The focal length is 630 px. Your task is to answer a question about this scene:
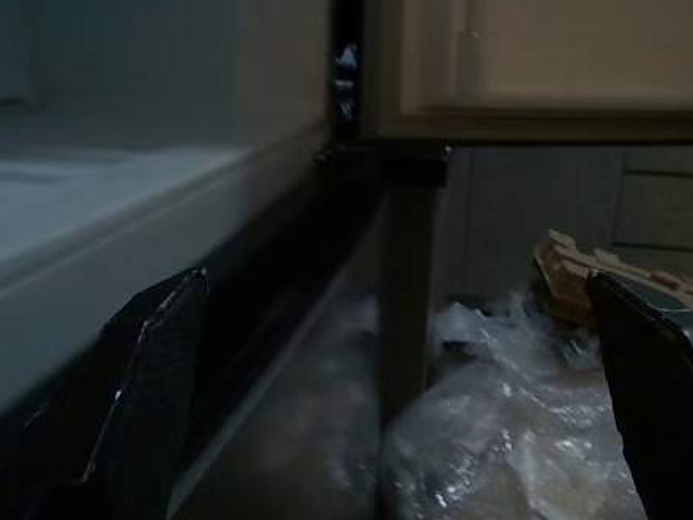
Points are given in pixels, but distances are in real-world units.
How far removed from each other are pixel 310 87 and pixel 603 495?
644mm

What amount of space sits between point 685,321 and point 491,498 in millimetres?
820

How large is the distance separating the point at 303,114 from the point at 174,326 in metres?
0.517

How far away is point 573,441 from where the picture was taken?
87.6 centimetres

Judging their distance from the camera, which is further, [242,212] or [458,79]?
[458,79]

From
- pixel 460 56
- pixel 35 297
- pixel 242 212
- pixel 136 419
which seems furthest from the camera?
pixel 460 56

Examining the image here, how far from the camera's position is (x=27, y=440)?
6.9 cm

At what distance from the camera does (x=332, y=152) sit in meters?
0.605

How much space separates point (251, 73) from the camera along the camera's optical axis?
1.874ft

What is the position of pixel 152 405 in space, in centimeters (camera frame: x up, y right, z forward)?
(-1.8, -2.4, 8.1)

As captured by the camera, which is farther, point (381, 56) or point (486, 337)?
point (486, 337)

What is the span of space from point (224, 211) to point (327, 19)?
0.277 metres

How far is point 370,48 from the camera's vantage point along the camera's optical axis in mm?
575

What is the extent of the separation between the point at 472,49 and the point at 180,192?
34.6 centimetres

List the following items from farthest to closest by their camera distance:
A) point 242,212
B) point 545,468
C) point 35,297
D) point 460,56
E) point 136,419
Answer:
1. point 545,468
2. point 460,56
3. point 242,212
4. point 35,297
5. point 136,419

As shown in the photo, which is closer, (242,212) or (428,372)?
(242,212)

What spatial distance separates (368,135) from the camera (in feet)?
1.990

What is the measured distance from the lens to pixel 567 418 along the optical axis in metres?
0.895

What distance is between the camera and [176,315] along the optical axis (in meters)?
0.092

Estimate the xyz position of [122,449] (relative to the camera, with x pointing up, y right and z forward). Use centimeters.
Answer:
(-2.1, -2.5, 7.2)

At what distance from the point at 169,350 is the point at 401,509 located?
2.747ft

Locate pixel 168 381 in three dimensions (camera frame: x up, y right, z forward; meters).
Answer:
(-0.016, -0.024, 0.087)

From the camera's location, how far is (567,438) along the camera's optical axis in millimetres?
879
